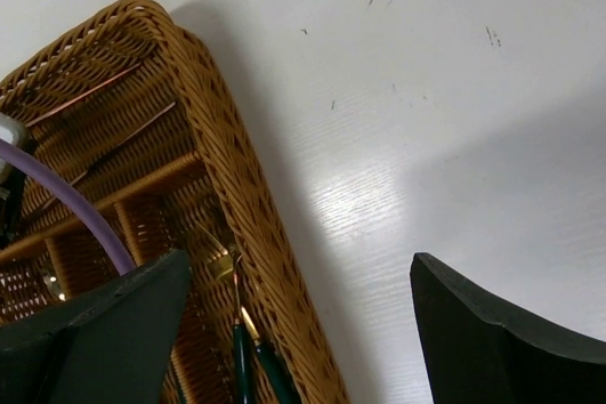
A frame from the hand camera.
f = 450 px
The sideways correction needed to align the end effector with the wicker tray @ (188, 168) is 88 mm to the left.
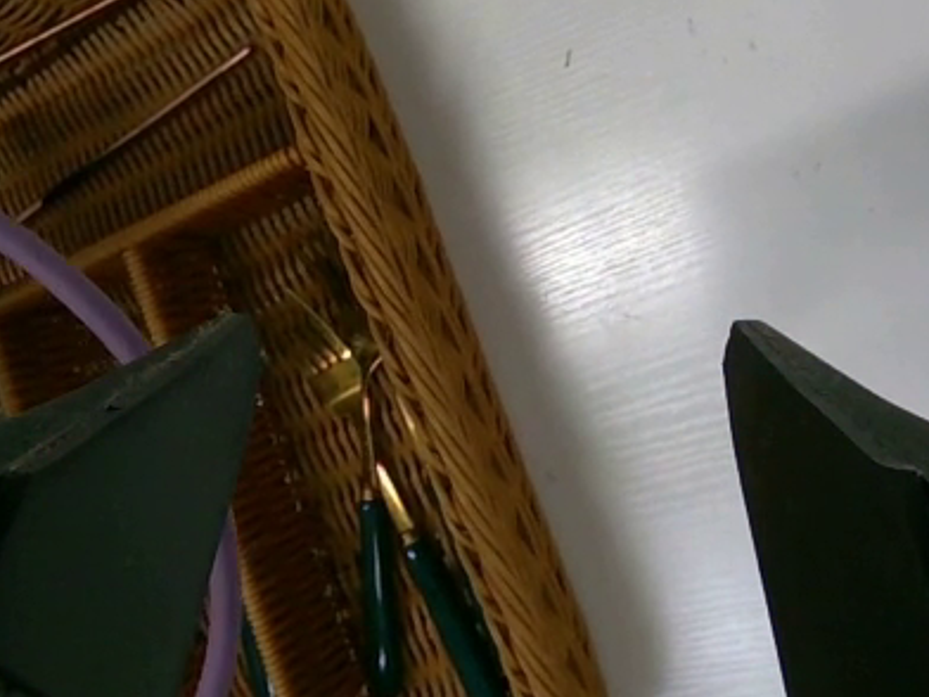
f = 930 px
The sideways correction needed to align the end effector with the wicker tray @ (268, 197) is 93 mm to the left.
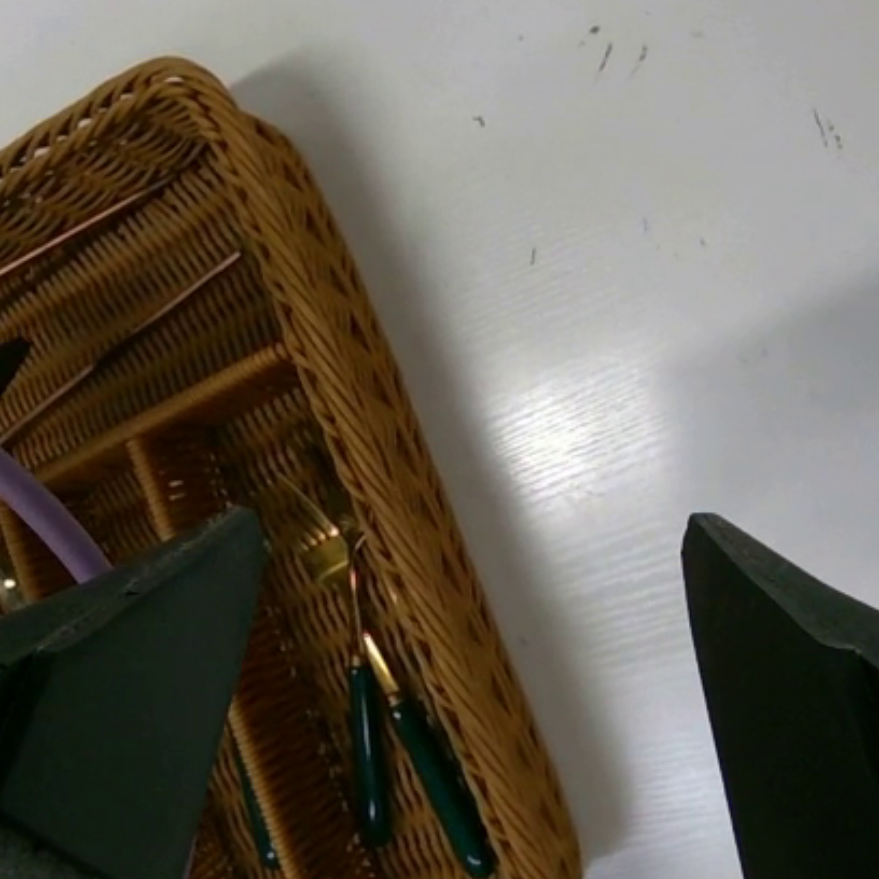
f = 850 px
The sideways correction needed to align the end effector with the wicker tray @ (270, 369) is 85 mm to the left.
